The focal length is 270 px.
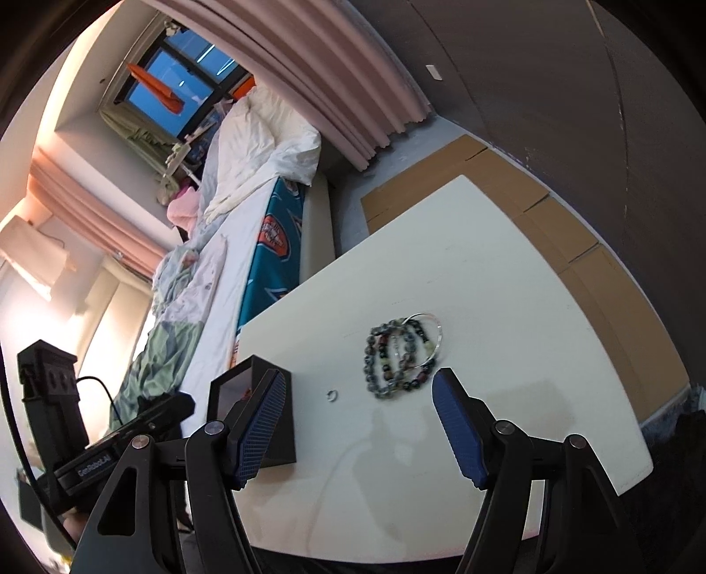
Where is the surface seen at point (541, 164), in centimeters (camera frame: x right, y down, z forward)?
(60.1, -45.5, 65.3)

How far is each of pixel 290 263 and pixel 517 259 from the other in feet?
2.189

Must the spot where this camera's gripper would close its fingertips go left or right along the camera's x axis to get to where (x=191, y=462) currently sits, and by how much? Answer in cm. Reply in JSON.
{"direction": "left", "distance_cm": 4.8}

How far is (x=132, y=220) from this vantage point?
163.6 centimetres

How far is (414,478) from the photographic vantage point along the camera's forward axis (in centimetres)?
17.4

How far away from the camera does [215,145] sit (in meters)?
1.463

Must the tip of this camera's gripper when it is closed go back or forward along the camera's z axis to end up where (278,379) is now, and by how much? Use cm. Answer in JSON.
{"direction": "back", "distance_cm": 2.0}

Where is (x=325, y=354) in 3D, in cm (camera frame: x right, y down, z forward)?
(-3.6, 5.8, 30.6)

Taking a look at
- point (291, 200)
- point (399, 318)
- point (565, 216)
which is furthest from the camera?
point (291, 200)

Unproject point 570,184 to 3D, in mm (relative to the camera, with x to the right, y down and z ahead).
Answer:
(610, -342, 542)

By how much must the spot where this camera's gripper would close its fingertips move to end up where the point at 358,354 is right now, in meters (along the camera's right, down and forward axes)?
(0.000, 0.015, 0.148)

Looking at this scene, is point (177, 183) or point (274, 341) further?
point (177, 183)

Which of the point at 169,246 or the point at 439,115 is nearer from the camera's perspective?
the point at 439,115

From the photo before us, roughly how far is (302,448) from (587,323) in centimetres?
28.5

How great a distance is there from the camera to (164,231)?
5.871 ft

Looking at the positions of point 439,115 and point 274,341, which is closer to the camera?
point 274,341

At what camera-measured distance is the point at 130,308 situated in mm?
1844

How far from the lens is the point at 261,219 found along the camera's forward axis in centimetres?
77.9

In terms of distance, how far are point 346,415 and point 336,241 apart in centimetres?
115.0

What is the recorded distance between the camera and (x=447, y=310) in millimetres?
235

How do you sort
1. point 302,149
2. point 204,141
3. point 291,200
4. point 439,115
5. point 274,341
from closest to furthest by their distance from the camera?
point 274,341
point 291,200
point 302,149
point 439,115
point 204,141

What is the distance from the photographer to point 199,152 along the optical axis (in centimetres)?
191.6

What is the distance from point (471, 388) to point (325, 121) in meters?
1.456

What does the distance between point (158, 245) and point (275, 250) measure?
190.0cm

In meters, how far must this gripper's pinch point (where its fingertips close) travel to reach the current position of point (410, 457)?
0.110

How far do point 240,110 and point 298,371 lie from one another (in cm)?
179.1

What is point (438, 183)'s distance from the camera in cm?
106.6
